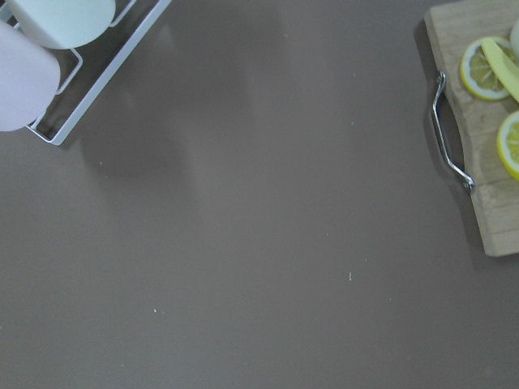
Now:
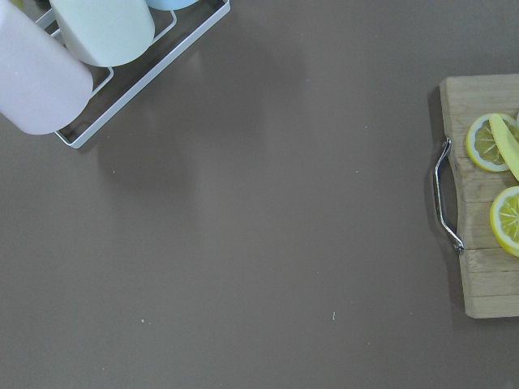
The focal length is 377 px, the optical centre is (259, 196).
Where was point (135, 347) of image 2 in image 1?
[151, 337]
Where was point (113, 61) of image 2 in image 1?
[76, 41]
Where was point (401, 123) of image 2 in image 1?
[391, 65]
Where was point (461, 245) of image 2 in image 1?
[471, 182]
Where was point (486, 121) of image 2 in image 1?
[479, 48]
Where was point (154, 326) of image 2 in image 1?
[167, 313]
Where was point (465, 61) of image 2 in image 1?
out of view
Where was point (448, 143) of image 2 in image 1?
[443, 77]
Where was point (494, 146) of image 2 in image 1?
[490, 72]
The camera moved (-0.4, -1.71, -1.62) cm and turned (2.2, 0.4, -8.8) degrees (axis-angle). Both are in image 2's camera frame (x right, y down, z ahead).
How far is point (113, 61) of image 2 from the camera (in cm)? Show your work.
Same point in image 1: (76, 41)
Lens distortion: small
Without the rotation = (76, 41) rotated by (-2.2, -0.4, 8.8) degrees = (100, 31)
Parallax in y = 31 - 61 = -30 px
Pixels from centre = 31 - 196 = -165 px
Depth = (focal length * move down - pixels from centre * move ahead) / parallax = (377 * (-1.71) - (-165) * (-1.62)) / (-30) = (-644.67 - 267.3) / (-30) = -911.97 / (-30) = 30.4 cm
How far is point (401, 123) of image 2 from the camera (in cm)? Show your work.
Same point in image 1: (391, 65)
Lens distortion: small
Without the rotation = (391, 65) rotated by (-2.2, -0.4, 8.8) degrees = (404, 102)
Parallax in y = 102 - 123 = -21 px
Pixels from centre = 102 - 196 = -94 px
Depth = (focal length * move down - pixels from centre * move ahead) / parallax = (377 * (-1.71) - (-94) * (-1.62)) / (-21) = (-644.67 - 152.28) / (-21) = -796.95 / (-21) = 38.0 cm
